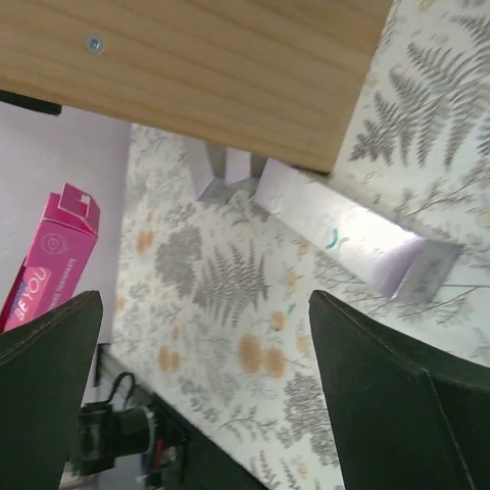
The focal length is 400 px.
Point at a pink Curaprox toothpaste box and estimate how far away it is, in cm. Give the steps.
Pixel: (51, 267)
Edges: (25, 258), (78, 281)
Size in pixels = √((78 - 25)² + (281 - 258)²) = 58 px
Real size ≈ 3.3 cm
Distance = focal length × real size / size in pixels = 400 × 3.3 / 58 = 22.8 cm
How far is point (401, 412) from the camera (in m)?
0.08
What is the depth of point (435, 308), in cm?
25.2
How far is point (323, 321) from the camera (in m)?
0.13
